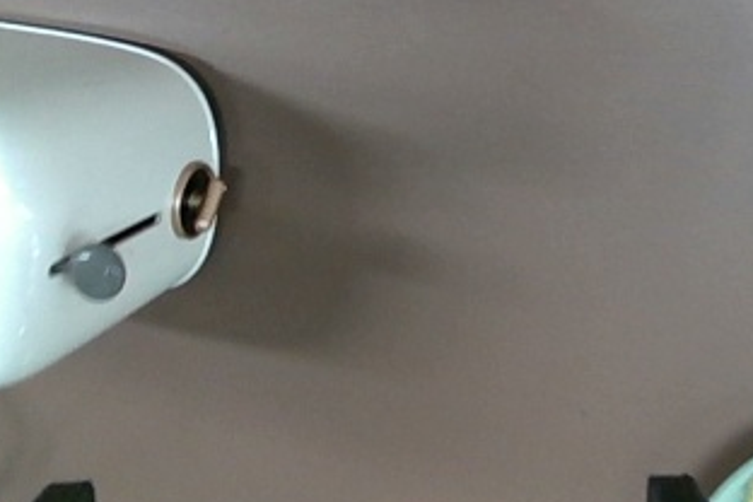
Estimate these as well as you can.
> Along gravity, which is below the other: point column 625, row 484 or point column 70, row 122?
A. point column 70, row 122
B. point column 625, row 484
B
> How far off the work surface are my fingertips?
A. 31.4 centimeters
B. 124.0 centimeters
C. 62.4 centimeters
A
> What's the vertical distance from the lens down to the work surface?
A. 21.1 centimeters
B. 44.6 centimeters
B
